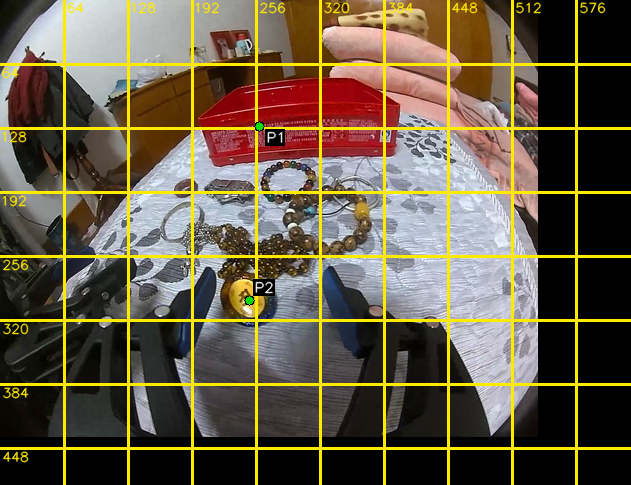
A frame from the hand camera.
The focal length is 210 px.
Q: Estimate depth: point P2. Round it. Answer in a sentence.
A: It's 0.12 m away.
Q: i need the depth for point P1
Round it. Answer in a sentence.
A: Its depth is about 0.21 m.
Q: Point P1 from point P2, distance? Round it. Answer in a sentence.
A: My estimate is 0.18 m.
